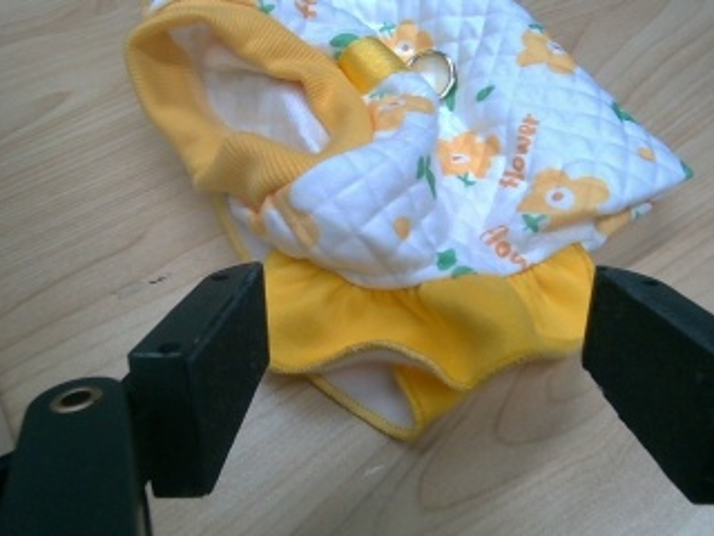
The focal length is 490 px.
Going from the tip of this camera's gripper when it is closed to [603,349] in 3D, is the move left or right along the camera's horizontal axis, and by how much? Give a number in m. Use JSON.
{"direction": "right", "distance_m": 0.033}

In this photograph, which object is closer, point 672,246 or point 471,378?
point 471,378

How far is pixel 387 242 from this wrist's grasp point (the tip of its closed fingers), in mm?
28

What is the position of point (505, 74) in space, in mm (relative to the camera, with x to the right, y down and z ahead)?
(58, -75, 185)

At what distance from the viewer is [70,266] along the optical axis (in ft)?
0.57

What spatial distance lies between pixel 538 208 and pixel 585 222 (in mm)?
21

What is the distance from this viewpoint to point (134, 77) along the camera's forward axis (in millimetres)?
173

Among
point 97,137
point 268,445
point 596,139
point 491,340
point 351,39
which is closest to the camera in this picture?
point 491,340

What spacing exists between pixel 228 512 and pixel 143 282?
0.08m

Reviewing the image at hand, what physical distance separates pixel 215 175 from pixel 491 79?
11.1cm

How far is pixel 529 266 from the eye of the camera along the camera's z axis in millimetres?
151

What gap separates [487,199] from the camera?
0.17 metres

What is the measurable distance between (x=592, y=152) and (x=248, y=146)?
11.3 centimetres

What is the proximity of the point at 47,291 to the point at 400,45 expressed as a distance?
0.17 metres

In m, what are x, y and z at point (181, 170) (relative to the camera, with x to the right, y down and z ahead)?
(-0.070, -0.039, 0.197)

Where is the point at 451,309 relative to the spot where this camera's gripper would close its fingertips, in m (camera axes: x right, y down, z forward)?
(0.011, 0.003, 0.016)

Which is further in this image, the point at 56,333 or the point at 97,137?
the point at 97,137

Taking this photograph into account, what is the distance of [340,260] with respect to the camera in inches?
5.50

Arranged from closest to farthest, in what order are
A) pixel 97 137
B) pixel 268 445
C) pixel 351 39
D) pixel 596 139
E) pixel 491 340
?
pixel 491 340 < pixel 268 445 < pixel 596 139 < pixel 351 39 < pixel 97 137

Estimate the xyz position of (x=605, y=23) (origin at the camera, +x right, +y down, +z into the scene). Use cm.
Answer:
(13.2, -13.0, 25.0)

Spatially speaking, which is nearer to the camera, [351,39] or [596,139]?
[596,139]

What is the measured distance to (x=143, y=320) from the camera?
0.16m

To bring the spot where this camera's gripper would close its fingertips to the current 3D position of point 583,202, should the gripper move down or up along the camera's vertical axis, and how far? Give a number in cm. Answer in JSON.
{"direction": "up", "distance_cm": 2.8}

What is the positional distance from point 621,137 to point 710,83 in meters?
0.11

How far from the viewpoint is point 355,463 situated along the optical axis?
13.9 cm

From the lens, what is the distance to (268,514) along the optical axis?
13.3cm

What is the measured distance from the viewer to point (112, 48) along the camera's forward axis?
0.783 ft
